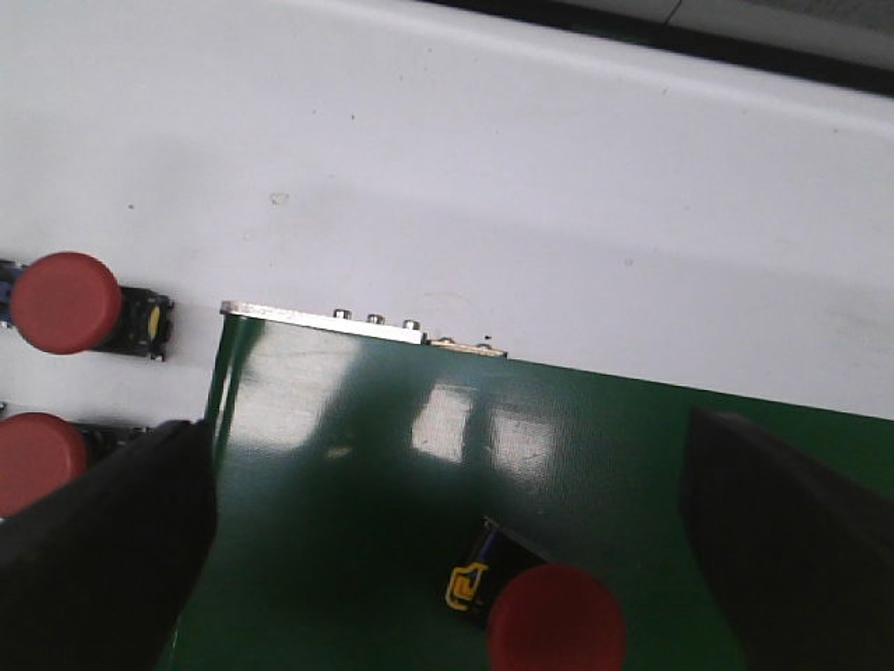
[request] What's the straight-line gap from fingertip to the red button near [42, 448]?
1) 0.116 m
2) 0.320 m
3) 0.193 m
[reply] 3)
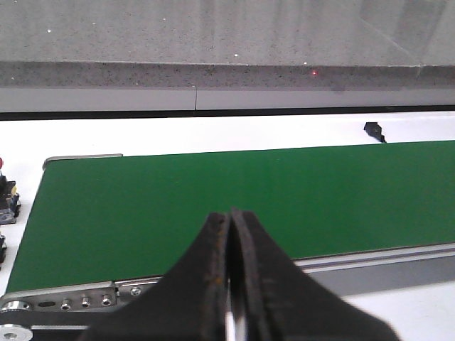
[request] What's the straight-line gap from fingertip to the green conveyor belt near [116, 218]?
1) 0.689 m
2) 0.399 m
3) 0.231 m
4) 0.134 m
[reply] 3)
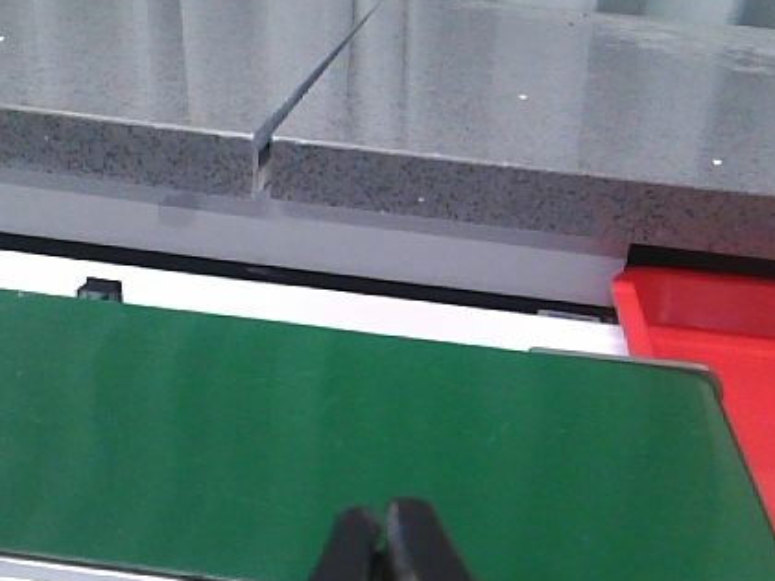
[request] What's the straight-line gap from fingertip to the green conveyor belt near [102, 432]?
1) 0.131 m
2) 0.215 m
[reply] 2)
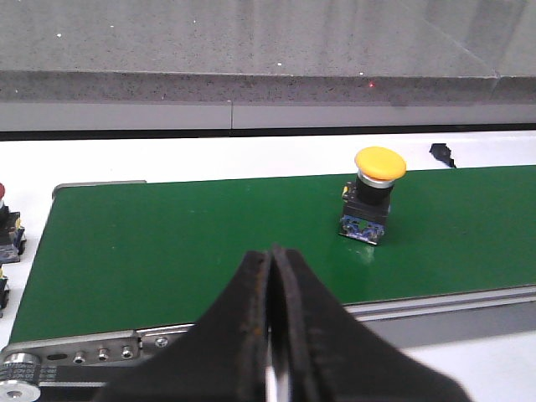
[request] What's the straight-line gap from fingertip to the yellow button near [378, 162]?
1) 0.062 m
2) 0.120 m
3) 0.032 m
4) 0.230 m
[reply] 4)
